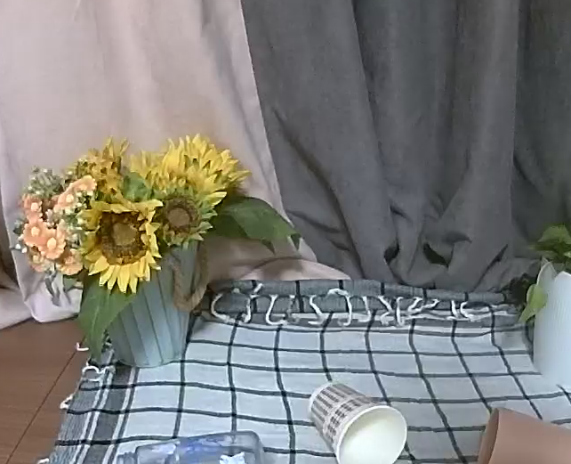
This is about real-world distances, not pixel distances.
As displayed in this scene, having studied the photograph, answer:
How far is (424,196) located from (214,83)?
0.316 m

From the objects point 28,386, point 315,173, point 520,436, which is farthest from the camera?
point 315,173

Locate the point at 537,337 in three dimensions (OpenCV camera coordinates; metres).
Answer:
(0.332, 0.126, 0.655)

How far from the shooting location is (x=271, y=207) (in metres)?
0.727

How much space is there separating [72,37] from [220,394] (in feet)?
1.613

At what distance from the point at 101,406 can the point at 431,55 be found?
0.597m

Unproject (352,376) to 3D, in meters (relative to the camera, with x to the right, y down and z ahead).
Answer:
(0.082, 0.173, 0.644)

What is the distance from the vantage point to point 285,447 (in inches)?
20.28

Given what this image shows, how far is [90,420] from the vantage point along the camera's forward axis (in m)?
0.546

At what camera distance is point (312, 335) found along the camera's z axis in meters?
0.740

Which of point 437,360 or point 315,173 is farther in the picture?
point 315,173

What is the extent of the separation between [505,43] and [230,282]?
0.500 m

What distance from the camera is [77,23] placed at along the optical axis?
2.108ft

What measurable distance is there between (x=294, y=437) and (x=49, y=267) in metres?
0.308

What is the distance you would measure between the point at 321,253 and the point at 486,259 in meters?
0.248

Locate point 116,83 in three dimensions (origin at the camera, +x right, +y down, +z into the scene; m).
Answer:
(-0.220, -0.205, 0.689)

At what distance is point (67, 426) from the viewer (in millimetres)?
536

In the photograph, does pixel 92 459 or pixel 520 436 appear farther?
pixel 92 459

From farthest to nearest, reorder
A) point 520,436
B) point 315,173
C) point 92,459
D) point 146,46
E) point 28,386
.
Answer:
point 315,173 → point 146,46 → point 28,386 → point 92,459 → point 520,436

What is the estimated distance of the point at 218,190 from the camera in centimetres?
62.7

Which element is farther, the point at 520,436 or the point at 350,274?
the point at 350,274

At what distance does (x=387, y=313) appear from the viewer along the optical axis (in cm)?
76.9

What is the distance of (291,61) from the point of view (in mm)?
694
